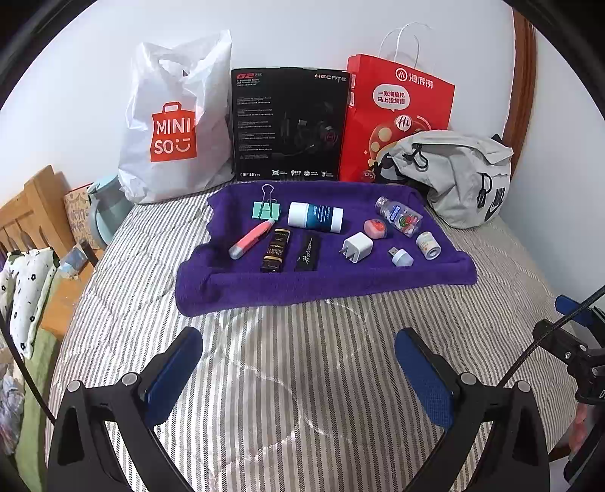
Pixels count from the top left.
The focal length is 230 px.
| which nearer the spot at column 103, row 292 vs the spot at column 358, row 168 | spot at column 103, row 292 |
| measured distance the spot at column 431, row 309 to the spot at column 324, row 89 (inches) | 15.3 |
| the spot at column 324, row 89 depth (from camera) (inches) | 12.8 |
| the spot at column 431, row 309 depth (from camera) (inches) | 9.9 |
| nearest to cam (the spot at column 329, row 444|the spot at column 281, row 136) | spot at column 329, row 444 |
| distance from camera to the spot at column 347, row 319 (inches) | 9.5 |
